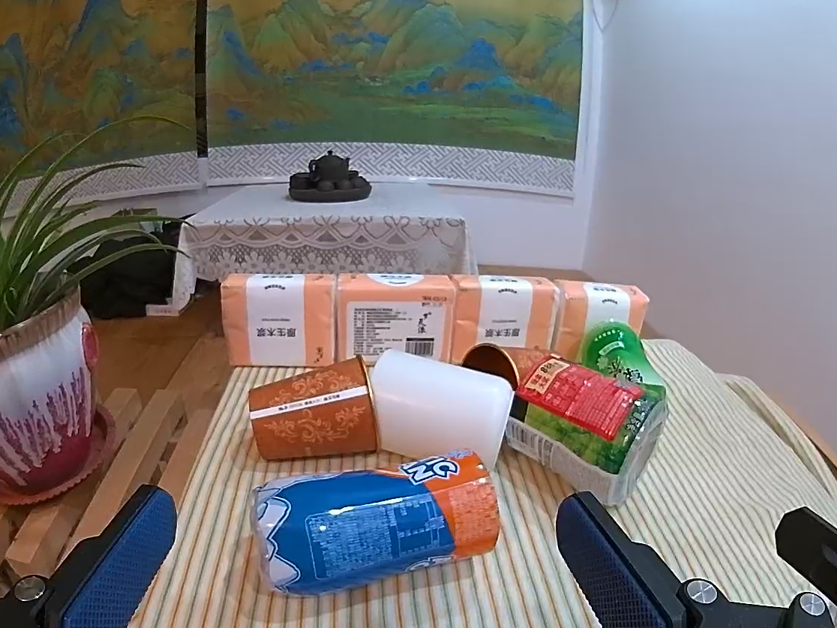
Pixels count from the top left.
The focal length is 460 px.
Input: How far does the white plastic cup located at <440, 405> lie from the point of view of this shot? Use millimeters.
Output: Approx. 305 millimeters.
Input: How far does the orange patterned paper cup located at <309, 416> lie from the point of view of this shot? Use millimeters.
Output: Approx. 312 millimeters.
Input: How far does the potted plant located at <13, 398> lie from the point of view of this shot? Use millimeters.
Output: Approx. 243 millimeters.
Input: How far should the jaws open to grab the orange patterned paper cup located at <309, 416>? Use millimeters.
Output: Approx. 61 millimeters.
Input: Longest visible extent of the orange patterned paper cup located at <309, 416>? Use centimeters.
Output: Approx. 8.5 centimeters.
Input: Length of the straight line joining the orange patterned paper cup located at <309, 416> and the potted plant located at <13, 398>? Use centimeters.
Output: Approx. 21.1 centimeters.
